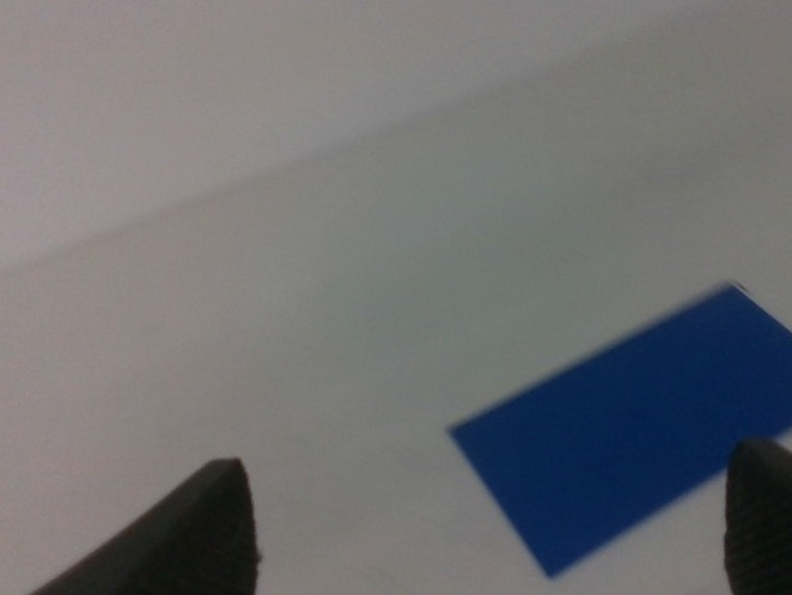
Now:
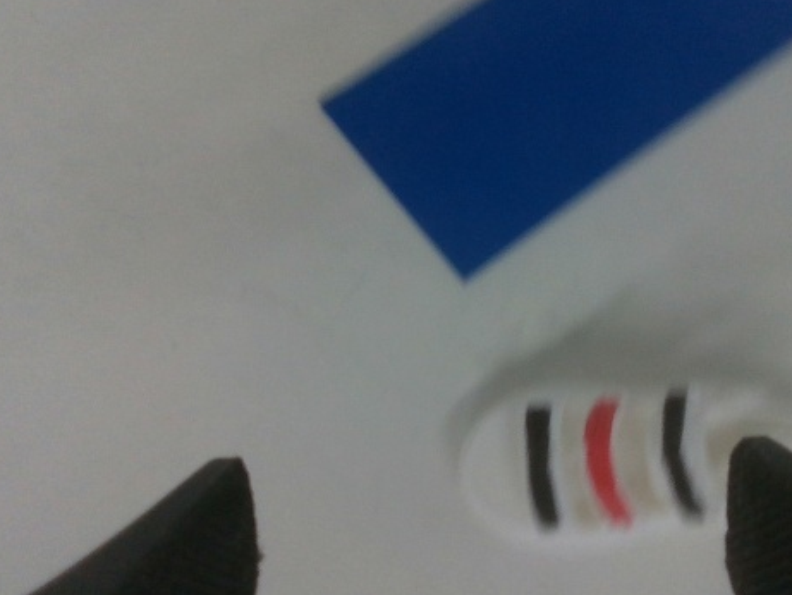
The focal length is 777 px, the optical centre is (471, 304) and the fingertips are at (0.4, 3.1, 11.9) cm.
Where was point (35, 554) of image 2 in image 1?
out of view
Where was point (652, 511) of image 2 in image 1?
out of view
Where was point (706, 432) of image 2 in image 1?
out of view
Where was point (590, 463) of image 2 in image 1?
out of view
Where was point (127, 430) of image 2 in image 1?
out of view
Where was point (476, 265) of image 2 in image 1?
[561, 566]
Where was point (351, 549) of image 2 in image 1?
out of view
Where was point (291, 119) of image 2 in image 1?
[425, 440]
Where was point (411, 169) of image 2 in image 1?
[513, 484]
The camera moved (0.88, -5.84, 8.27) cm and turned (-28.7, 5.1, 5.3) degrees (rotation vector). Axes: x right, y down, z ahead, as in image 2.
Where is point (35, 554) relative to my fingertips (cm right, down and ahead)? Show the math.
Same point in image 1: out of view, so can't triangulate
Depth ≈ 28.9 cm
Right of the camera ≈ -16.1 cm
Down from the camera ≈ 9.2 cm
From the fingertips = (right, down, depth) − fingertips = (-16.1, 9.2, 28.9) − (0.4, 3.1, 11.9) = (-16.5, 6.1, 17.0) cm
Would closing now pinch that exact spot? no
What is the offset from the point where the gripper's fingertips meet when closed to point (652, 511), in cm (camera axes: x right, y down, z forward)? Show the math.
Same point in image 1: out of view, so can't triangulate
Depth ≈ 27.9 cm
Right of the camera = (x − centre x) × depth / focal length = (652 − 471) × 27.9 / 777 = 6.5 cm
Down from the camera = (y − centre y) × depth / focal length = (511 − 304) × 27.9 / 777 = 7.4 cm
From the fingertips = (right, down, depth) − fingertips = (6.5, 7.4, 27.9) − (0.4, 3.1, 11.9) = (6.1, 4.3, 16.0) cm
Would closing now pinch that exact spot? no
